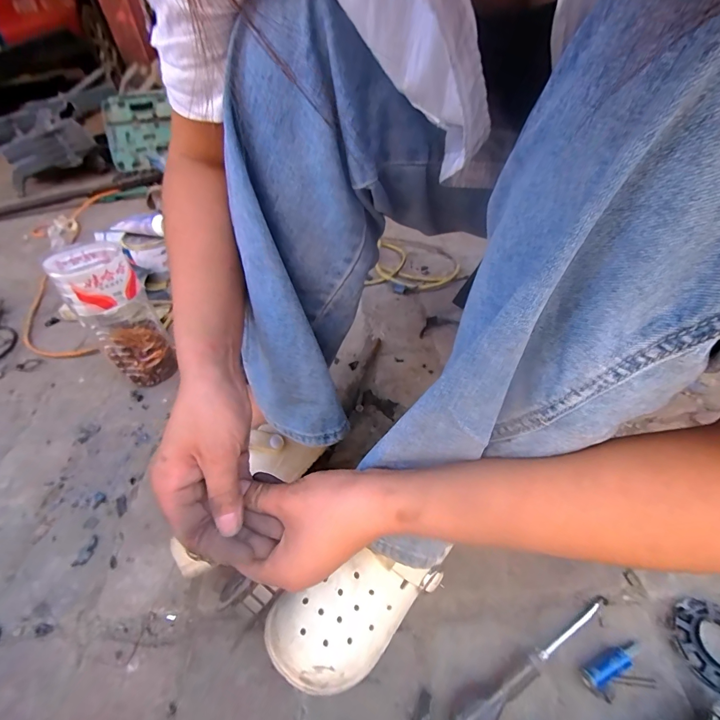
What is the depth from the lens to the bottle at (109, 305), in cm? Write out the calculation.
Edges: (72, 246), (161, 382)
Real size across the line of sight: about 26.8 cm
Size in the image = sqrt((161 - 72)^2 + (382 - 246)^2) = 163 px
Focal length: about 370 px
Depth = focal length * real size / size in the image = 370 * 26.8 / 163 = 60.8 cm
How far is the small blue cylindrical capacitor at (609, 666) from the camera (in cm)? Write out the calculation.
Edges: (585, 682), (638, 644)
Real size across the line of sight: about 6.4 cm
Size in the image = sqrt((638 - 585)^2 + (682 - 644)^2) = 65 px
Depth = focal length * real size / size in the image = 370 * 6.4 / 65 = 36.4 cm
